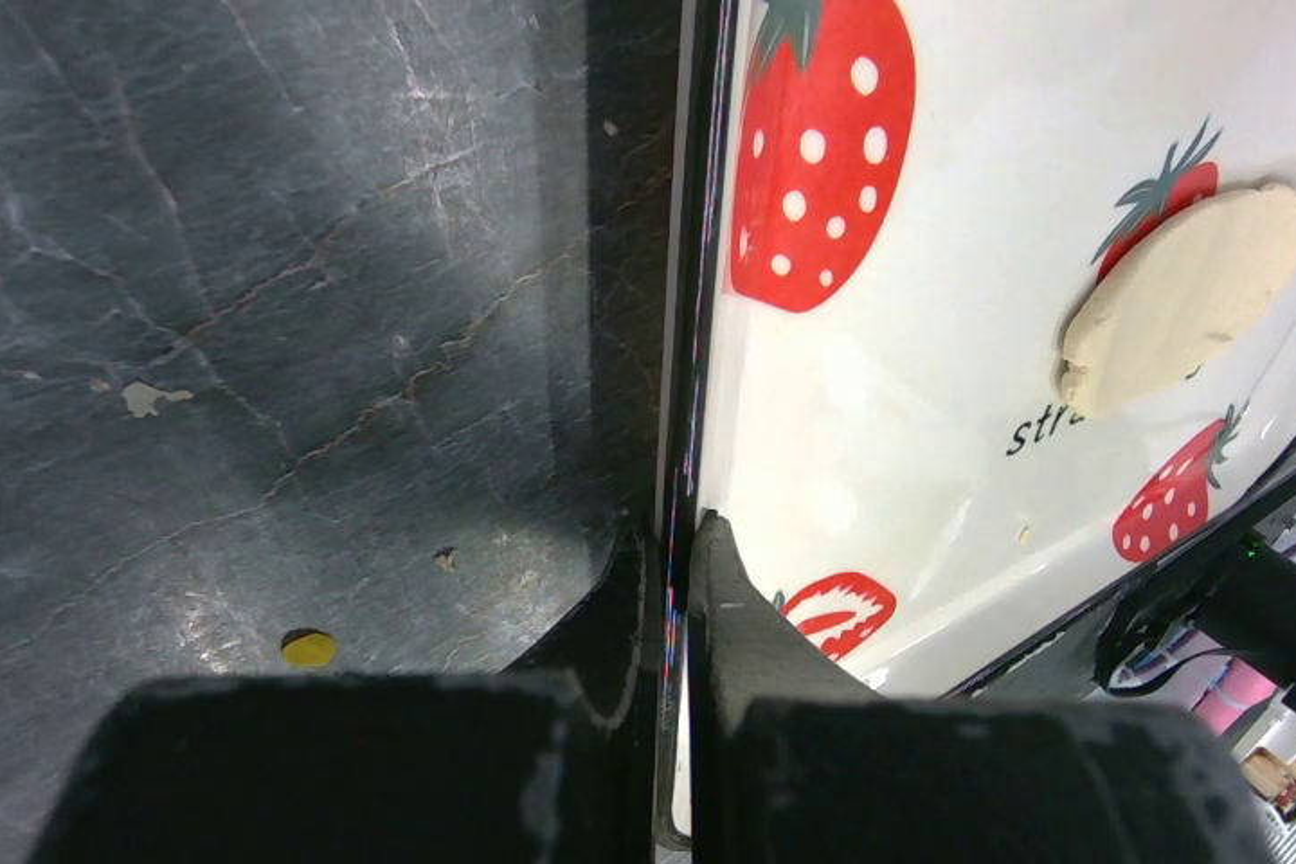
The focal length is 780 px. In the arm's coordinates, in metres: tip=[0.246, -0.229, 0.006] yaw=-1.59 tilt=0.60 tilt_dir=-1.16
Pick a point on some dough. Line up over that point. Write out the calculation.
Dough: at (1192, 287)
Going straight down, the gripper lands at: (664, 517)
Error right in the image ~ 0.174 m
Error up in the image ~ 0.007 m
Image right, in the arm's axes = (cos(yaw), sin(yaw)) = (cos(-1.59), sin(-1.59)) = (-0.019, -1.000)
Image up, in the arm's axes = (-sin(yaw), cos(yaw)) = (1.000, -0.019)
Move = error right * image right + error up * image up = 0.174 * (-0.019, -1.000) + 0.007 * (1.000, -0.019) = (0.004, -0.174) m
New position = tip + move = (0.246, -0.229) + (0.004, -0.174) = (0.250, -0.403) m
Length of the move = sqrt(0.004**2 + (-0.174)**2) = 0.174 m
Lined up before moving (within 0.02 m)? 0.174 >= 0.02, so no
